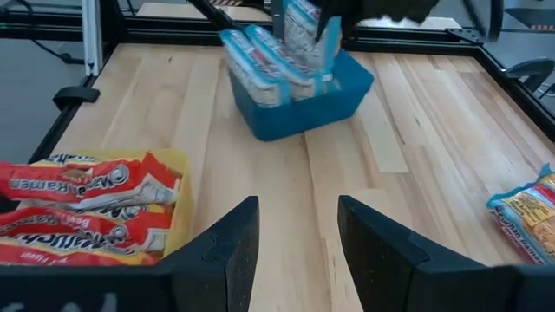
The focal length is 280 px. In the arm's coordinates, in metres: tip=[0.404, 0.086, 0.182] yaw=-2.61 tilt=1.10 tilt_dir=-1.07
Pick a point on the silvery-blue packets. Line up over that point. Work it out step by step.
Silvery-blue packets: at (260, 64)
Spot straight below the gripper: below the picture
Gap right in the picture ≈ -0.025 m
Gap up in the picture ≈ 0.248 m
Picture right, in the arm's axes = (cos(yaw), sin(yaw)) = (cos(-2.61), sin(-2.61)) = (-0.862, -0.507)
Picture up, in the arm's axes = (-sin(yaw), cos(yaw)) = (0.507, -0.862)
Move = gap right × picture right + gap up × picture up = -0.025 × (-0.862, -0.507) + 0.248 × (0.507, -0.862) = (0.147, -0.201) m
Goal = tip + move = (0.404, 0.086) + (0.147, -0.201) = (0.551, -0.115) m
Distance to move = √(0.147² + (-0.201)²) = 0.249 m
Lined up to begin with (within 0.02 m)? 0.249 ≥ 0.02, so no
